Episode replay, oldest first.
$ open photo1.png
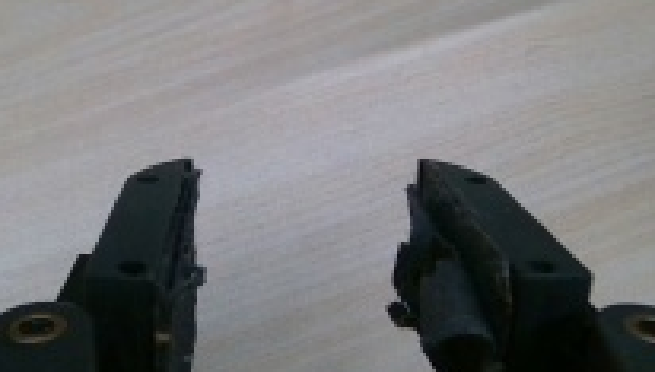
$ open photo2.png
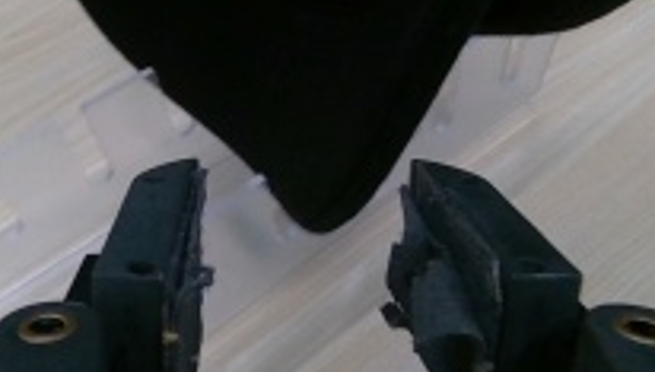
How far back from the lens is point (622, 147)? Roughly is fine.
Somewhere near 31 cm.
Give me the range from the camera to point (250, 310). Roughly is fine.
About 26 cm.
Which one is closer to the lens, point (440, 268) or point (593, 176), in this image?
Closer: point (440, 268)
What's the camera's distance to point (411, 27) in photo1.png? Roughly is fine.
It's about 20 cm away.
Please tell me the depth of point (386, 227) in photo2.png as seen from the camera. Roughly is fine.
Maybe 28 cm.
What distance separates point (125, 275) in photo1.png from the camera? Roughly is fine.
Point (125, 275) in photo1.png sits about 8 cm away.
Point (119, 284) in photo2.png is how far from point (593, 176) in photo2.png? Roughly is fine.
It's about 26 cm.
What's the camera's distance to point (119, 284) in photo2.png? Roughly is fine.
7 cm.
